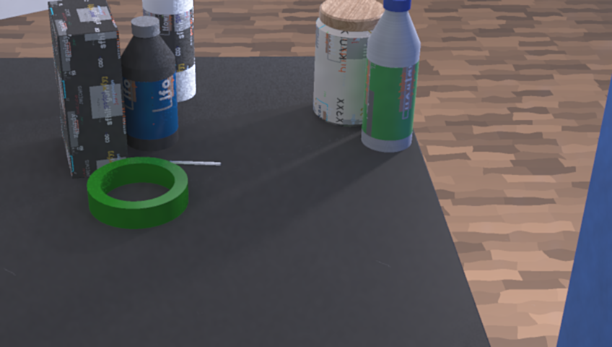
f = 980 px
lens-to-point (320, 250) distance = 95.0 cm
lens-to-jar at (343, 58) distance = 112.2 cm
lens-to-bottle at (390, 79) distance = 107.5 cm
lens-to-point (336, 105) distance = 115.4 cm
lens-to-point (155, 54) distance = 106.0 cm
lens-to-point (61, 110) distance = 107.2 cm
